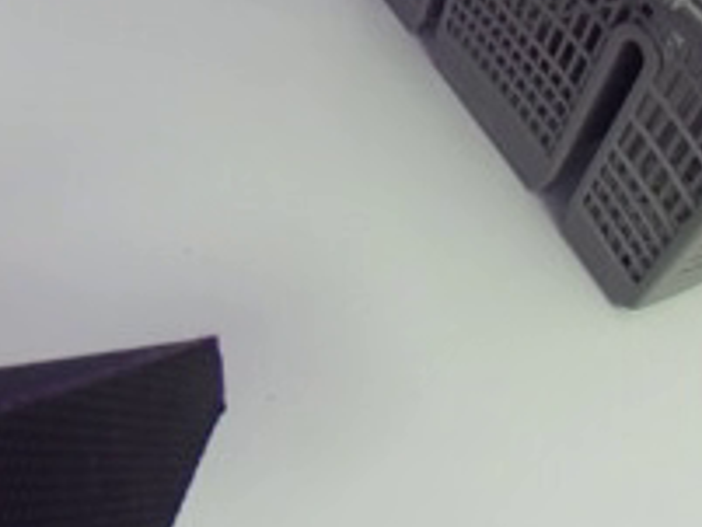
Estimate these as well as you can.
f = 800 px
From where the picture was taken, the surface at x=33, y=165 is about 29.3 cm away.
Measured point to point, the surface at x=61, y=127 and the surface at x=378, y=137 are 13.1 cm apart.
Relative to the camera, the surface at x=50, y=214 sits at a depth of 28.4 cm.
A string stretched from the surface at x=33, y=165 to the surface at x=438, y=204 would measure 16.1 cm.
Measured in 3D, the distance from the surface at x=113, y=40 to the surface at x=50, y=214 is 9.3 cm.
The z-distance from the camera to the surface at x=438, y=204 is 30.9 cm.
